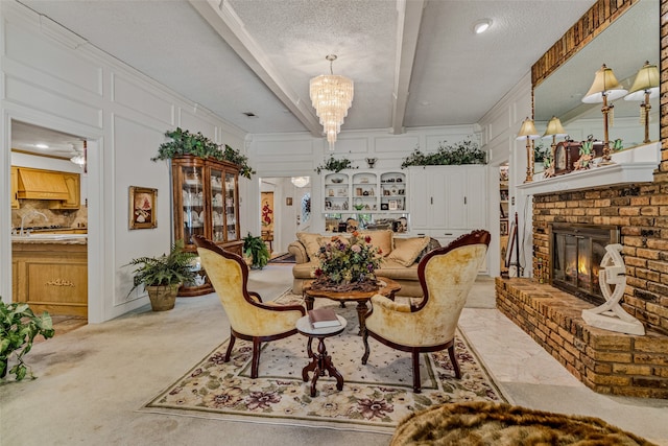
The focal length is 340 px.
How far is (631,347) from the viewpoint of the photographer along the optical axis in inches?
86.4

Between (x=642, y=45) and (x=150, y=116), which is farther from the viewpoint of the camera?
(x=150, y=116)

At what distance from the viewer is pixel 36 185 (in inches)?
260

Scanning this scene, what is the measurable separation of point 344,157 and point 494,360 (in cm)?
530

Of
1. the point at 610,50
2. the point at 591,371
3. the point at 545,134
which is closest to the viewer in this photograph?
the point at 591,371

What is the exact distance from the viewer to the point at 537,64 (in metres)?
3.97

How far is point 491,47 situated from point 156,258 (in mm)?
4822

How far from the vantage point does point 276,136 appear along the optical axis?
24.8 ft

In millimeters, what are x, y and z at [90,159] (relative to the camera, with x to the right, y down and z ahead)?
(-2667, -697, 3754)

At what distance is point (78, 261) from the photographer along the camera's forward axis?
12.9 ft

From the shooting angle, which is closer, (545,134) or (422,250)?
(545,134)

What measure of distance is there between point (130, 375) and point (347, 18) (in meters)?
3.38

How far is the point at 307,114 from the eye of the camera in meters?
5.62

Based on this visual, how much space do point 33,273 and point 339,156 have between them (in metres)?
5.30

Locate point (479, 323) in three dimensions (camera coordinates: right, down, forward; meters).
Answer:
(1.56, 1.08, 3.69)

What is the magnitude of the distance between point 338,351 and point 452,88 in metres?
3.84

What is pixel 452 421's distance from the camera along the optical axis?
44.5 inches

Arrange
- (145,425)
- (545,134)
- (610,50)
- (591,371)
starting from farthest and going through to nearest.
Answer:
(545,134)
(610,50)
(591,371)
(145,425)

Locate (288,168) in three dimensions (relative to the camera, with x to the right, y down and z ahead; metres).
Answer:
(-1.00, -1.19, 7.53)

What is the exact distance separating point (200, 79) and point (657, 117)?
4.57 metres

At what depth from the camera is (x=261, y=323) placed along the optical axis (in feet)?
8.27

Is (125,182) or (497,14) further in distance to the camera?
(125,182)

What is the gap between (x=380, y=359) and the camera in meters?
2.76
